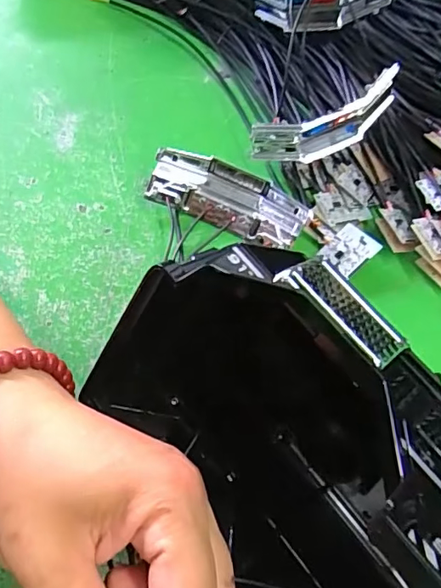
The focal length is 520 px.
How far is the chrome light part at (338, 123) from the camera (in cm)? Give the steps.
Edge pixels: (253, 157), (394, 95)
Actual size ~ 9.6 cm
Apparent size = sqrt((394 - 253)**2 + (157 - 95)**2) = 154 px
Distance from the camera = focal length * actual size / apparent size = 520 * 9.6 / 154 = 32.4 cm
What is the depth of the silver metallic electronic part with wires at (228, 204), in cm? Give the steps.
Edge pixels: (156, 154), (312, 220)
Actual size ~ 10.6 cm
Apparent size = sqrt((312 - 156)**2 + (220 - 154)**2) = 169 px
Distance from the camera = focal length * actual size / apparent size = 520 * 10.6 / 169 = 32.6 cm
